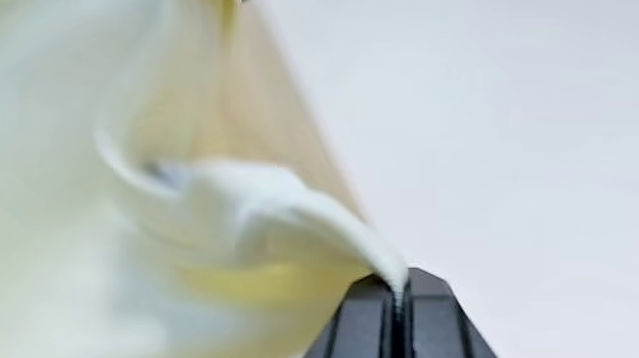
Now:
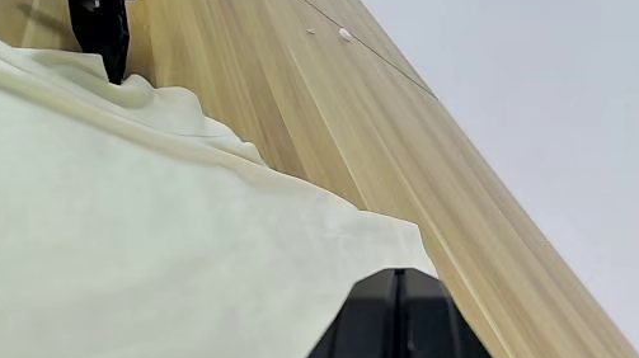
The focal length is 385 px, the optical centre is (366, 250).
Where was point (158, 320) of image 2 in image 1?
out of view
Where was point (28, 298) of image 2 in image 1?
out of view
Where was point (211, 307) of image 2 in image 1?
out of view
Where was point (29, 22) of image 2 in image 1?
out of view
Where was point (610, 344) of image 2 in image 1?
out of view
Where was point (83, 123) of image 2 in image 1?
out of view
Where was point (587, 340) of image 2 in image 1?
out of view
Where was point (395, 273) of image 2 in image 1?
on the gripper
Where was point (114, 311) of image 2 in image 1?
out of view
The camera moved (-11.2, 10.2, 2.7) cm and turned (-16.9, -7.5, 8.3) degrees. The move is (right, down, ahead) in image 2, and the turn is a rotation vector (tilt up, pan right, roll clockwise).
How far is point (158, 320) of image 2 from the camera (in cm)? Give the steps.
Same point in image 1: out of view, so can't triangulate
Estimated depth: about 22.0 cm
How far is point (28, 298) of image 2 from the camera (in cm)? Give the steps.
Same point in image 1: out of view, so can't triangulate
Estimated depth: about 18.8 cm
